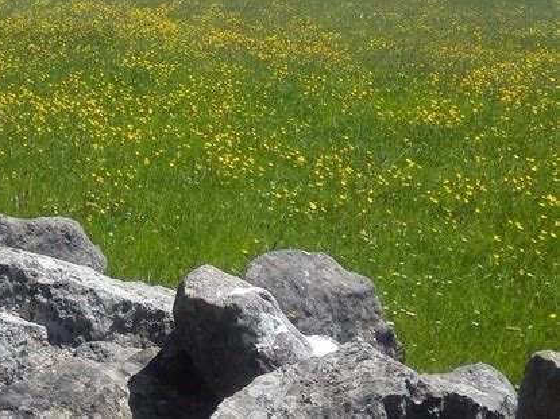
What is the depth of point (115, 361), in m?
4.652
